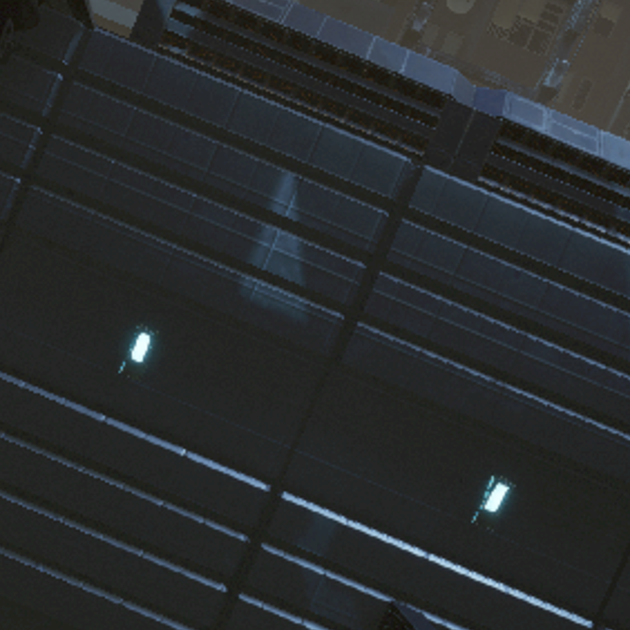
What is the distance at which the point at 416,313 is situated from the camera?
12.6m

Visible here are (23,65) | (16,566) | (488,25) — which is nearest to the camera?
(16,566)

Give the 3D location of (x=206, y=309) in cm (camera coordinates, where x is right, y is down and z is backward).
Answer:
(-191, -3, -1222)

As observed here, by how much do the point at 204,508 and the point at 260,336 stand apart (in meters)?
3.12

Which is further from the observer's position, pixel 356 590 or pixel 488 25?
pixel 488 25

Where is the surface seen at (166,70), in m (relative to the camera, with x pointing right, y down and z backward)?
(-2.60, -3.99, -12.56)

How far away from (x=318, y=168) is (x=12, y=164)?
17.0 feet

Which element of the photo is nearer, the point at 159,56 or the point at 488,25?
the point at 159,56

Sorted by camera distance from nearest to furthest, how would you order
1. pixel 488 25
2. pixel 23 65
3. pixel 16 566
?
pixel 16 566
pixel 23 65
pixel 488 25

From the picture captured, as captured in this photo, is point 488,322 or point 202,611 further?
point 488,322

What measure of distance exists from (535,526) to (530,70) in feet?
67.1

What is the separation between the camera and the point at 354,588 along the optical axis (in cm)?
1193

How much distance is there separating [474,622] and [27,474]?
8082 mm

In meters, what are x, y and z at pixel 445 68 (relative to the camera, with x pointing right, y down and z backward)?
(2.16, -4.25, -14.29)

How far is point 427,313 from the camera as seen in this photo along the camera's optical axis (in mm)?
12669

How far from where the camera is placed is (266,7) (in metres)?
13.7

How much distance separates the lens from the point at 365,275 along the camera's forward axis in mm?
13042

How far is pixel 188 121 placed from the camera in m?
12.6

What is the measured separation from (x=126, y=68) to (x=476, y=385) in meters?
7.96

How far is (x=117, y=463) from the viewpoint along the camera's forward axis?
38.2 ft

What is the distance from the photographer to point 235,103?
41.5 ft

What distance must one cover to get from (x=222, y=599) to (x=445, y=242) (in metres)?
7.15

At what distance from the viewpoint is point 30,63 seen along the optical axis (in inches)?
484
